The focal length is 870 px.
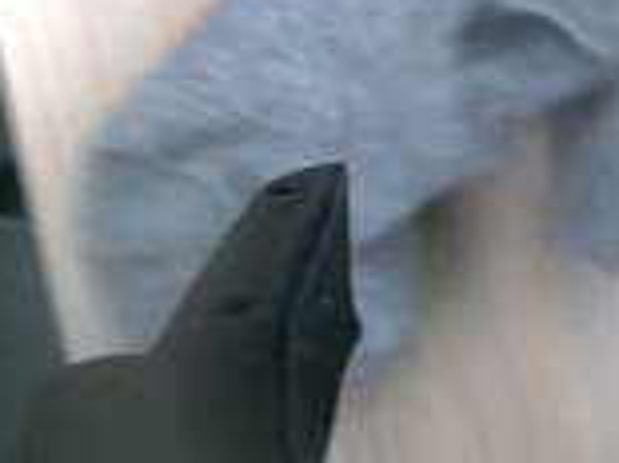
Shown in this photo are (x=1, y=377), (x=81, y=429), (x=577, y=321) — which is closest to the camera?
(x=81, y=429)

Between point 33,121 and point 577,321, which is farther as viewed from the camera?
point 33,121

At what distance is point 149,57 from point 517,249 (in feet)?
0.295

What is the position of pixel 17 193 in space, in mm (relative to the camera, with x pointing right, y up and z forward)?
(-114, 16, 377)

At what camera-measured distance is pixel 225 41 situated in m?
0.184

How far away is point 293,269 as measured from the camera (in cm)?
8.1

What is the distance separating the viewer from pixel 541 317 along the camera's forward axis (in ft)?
0.598

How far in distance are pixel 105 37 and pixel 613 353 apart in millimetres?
129

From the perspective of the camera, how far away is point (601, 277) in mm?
178

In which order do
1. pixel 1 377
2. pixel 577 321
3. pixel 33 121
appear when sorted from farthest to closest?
pixel 1 377, pixel 33 121, pixel 577 321

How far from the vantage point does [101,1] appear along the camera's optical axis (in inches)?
7.79

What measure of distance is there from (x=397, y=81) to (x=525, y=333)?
61mm

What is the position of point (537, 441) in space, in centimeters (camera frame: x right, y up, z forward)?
(4.9, -4.6, 18.6)

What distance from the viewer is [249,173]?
187 millimetres

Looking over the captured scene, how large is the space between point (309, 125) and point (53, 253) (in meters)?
0.066

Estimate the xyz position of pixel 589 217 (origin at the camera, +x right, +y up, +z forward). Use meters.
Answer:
(0.056, 0.003, 0.169)

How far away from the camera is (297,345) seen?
0.251 feet

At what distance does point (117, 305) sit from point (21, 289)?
0.146 meters

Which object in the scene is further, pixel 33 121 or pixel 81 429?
pixel 33 121

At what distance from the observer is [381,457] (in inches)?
7.67

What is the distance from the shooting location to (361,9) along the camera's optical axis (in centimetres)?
17.3

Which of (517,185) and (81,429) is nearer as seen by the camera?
(81,429)
